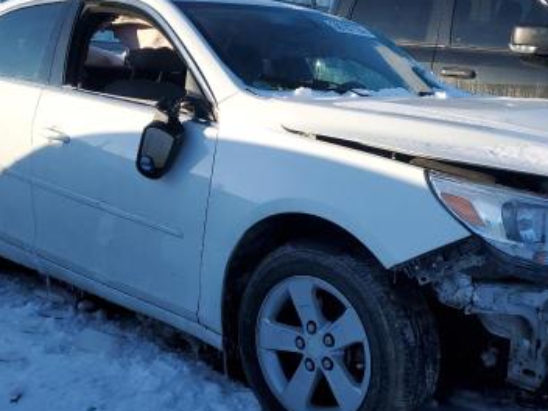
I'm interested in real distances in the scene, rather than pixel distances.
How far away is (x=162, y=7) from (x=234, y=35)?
366 mm

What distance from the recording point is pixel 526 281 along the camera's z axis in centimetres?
238

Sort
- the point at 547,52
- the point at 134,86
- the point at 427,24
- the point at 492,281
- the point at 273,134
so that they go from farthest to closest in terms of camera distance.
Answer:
the point at 427,24 → the point at 547,52 → the point at 134,86 → the point at 273,134 → the point at 492,281

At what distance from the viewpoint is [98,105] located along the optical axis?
3552 mm

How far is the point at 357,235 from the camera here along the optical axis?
260 centimetres

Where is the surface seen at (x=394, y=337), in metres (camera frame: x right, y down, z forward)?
(0.40, 0.44, 2.52)

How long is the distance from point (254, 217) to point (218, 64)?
0.75 metres

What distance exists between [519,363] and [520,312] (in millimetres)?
188

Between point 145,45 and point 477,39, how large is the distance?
10.8 feet

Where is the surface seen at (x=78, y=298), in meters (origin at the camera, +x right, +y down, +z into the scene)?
(-1.08, 0.51, 4.27)

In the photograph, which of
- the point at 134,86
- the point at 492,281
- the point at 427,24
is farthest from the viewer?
the point at 427,24

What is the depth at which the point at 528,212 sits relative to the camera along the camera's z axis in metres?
2.41

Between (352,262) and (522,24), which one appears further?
(522,24)

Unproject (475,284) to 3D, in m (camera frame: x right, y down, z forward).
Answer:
(0.64, 0.25, 2.43)

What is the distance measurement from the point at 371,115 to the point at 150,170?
0.96 metres

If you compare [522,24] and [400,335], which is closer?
[400,335]

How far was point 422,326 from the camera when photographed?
2575 mm

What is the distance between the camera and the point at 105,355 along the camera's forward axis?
3.48 m

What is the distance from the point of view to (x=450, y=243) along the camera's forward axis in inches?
94.5

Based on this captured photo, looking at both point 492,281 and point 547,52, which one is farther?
point 547,52

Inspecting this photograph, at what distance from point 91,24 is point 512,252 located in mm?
2526

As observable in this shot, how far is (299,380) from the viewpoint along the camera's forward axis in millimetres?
2826

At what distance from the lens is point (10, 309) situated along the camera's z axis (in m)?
4.05
